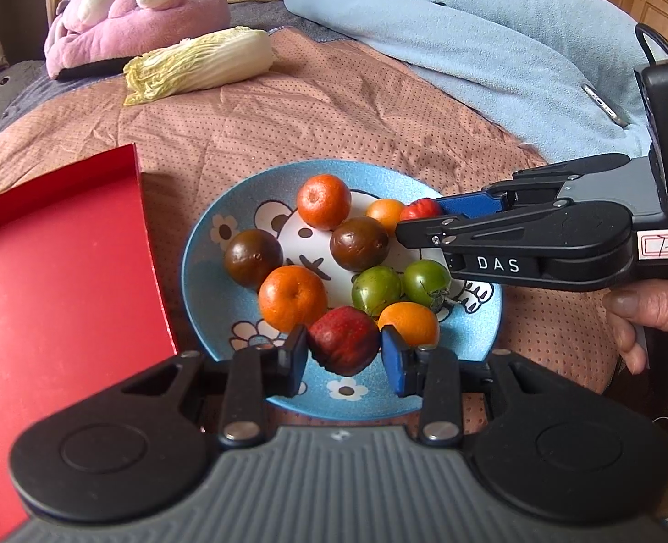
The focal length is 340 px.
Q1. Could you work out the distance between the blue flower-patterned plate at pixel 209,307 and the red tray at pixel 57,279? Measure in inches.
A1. Approx. 5.3 inches

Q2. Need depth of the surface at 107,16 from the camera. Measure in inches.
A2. Approx. 14.2 inches

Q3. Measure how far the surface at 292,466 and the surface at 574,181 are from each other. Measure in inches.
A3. Approx. 7.1 inches

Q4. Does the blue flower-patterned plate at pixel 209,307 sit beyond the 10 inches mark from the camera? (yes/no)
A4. No

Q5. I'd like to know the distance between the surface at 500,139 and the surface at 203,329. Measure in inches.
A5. Approx. 16.4 inches

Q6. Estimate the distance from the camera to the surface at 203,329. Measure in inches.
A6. Approx. 6.5 inches

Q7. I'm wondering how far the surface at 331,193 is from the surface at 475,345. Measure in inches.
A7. Approx. 5.4 inches

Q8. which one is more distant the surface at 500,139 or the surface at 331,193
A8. The surface at 500,139

